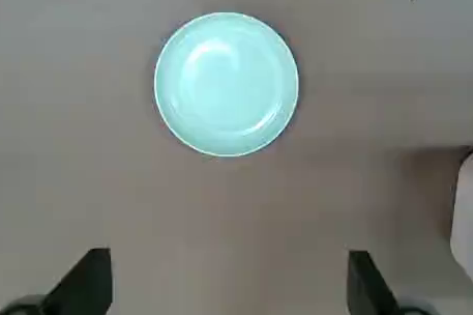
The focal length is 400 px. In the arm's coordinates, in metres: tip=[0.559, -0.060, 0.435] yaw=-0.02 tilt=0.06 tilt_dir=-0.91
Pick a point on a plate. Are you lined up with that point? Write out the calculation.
Plate: pixel (227, 81)
Going straight down, the gripper lands at: (241, 110)
Error right in the picture: about -0.020 m
Error up in the picture: about 0.041 m
Picture right, in the arm's axes = (cos(yaw), sin(yaw)) = (cos(-0.02), sin(-0.02)) = (1.000, -0.020)
Picture up, in the arm's axes = (-sin(yaw), cos(yaw)) = (0.020, 1.000)
Move = error right * picture right + error up * picture up = -0.020 * (1.000, -0.020) + 0.041 * (0.020, 1.000) = (-0.019, 0.041) m
New position = tip + move = (0.559, -0.060) + (-0.019, 0.041) = (0.540, -0.019) m
Distance to move = sqrt((-0.019)^2 + 0.041^2) = 0.045 m
Lined up (within 0.02 m)? 0.045 >= 0.02, so no
